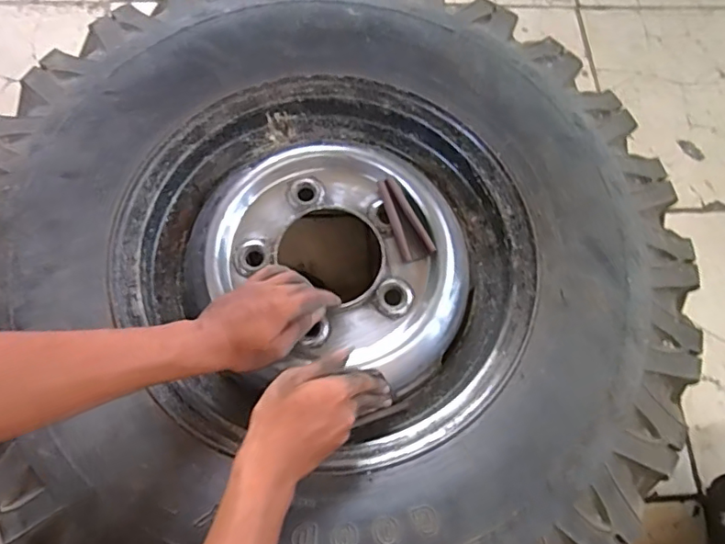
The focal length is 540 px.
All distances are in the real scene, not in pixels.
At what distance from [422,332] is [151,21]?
462 millimetres

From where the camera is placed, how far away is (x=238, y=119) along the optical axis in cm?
62.7

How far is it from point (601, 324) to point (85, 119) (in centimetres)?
55.6

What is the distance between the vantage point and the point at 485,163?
615mm

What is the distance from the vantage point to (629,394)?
49.4 cm

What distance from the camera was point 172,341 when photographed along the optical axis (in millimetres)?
458

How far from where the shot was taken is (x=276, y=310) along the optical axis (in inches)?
19.60

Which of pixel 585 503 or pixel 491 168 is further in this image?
pixel 491 168

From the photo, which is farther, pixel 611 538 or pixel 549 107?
pixel 549 107

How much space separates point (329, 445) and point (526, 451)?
0.581 feet

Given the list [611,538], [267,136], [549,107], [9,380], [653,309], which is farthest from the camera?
[267,136]

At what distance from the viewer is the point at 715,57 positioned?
86.8 centimetres

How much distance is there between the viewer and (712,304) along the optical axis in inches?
29.28

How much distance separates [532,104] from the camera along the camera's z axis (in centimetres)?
59.3

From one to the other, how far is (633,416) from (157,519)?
42.6 centimetres

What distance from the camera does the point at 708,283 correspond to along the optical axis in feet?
2.479

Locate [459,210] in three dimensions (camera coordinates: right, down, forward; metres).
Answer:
(0.116, -0.073, 0.641)

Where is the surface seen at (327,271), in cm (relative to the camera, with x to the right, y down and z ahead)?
(-5.1, -0.1, 77.0)

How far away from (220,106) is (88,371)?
1.141 feet

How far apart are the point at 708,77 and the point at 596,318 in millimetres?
593

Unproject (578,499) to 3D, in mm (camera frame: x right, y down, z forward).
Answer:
(189, 198, 468)

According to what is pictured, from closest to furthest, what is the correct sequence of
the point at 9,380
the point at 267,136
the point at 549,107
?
the point at 9,380 → the point at 549,107 → the point at 267,136
